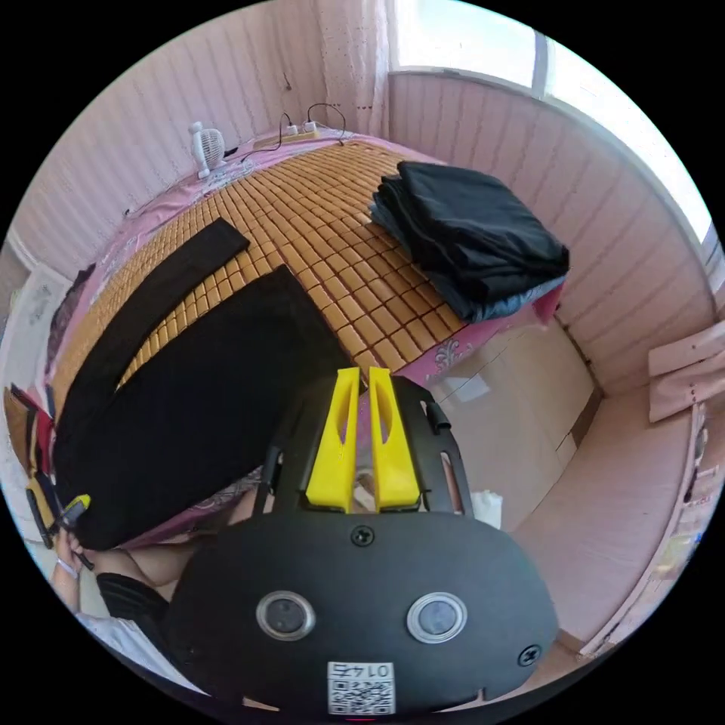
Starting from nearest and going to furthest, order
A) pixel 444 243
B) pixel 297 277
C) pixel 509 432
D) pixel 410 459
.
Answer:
pixel 410 459 → pixel 444 243 → pixel 297 277 → pixel 509 432

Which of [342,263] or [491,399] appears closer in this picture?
[342,263]

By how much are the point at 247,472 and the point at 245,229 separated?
0.45 metres

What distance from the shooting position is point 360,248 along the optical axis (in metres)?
0.30

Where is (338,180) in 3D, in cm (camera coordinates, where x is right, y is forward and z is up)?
(-6.4, 40.7, 47.8)

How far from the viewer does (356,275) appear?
282mm

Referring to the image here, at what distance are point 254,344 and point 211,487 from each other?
195mm

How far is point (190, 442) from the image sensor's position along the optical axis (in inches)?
8.53

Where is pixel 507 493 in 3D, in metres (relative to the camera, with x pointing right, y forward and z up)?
(0.580, 0.651, -0.495)

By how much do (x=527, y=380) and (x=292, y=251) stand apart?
1.02 meters

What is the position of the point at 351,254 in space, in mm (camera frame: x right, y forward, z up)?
(-19, 296, 176)

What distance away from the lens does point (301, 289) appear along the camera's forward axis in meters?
0.28

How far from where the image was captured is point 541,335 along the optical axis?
87.7 centimetres

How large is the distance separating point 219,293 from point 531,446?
1.14 m

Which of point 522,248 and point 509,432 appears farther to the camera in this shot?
point 509,432

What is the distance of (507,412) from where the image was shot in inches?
29.86

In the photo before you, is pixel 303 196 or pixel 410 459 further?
pixel 303 196

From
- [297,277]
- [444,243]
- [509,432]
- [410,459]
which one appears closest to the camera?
[410,459]

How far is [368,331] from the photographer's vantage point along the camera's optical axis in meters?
0.25

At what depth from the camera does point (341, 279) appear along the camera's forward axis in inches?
11.09

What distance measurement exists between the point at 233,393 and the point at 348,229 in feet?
1.03

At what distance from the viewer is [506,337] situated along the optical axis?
2.862 feet

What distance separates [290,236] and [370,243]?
0.487ft
